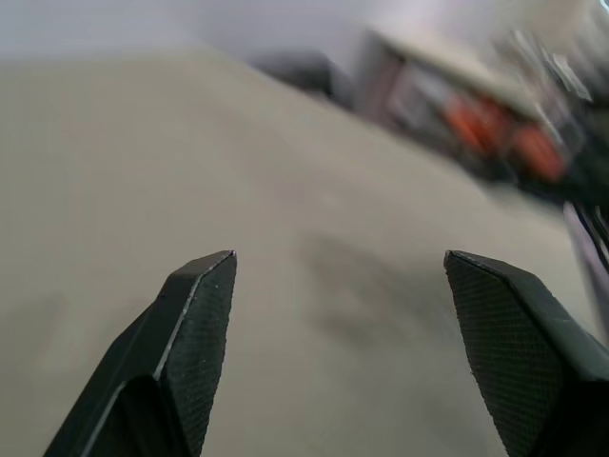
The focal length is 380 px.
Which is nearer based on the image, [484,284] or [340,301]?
[484,284]

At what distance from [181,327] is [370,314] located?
253 mm

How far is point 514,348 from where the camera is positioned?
0.07 meters

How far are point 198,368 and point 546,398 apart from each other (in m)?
0.06

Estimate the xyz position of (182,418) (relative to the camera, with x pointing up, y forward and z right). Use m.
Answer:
(-0.032, 0.063, -0.021)

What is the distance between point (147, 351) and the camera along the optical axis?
0.06 meters

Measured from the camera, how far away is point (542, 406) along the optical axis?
0.06 meters

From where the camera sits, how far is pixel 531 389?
65 mm

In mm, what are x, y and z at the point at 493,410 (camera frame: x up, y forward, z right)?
(-38, 77, 39)

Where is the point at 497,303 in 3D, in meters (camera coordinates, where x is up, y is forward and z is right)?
(-0.015, 0.077, 0.040)

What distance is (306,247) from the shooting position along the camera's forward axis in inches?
13.61

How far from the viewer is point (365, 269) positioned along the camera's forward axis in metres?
0.34

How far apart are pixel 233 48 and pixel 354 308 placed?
2.554 feet

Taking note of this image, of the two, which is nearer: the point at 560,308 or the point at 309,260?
the point at 560,308

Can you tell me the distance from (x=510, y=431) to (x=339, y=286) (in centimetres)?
24.8

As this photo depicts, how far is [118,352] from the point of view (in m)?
0.06

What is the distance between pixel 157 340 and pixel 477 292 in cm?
6.8

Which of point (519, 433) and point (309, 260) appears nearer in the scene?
point (519, 433)

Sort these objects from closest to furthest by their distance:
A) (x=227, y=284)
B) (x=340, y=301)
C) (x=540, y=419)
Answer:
(x=540, y=419), (x=227, y=284), (x=340, y=301)

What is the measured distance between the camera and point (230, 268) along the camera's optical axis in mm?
98

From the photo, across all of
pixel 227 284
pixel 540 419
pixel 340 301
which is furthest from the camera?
pixel 340 301

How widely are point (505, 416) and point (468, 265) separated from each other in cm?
3.3

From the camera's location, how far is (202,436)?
72 mm
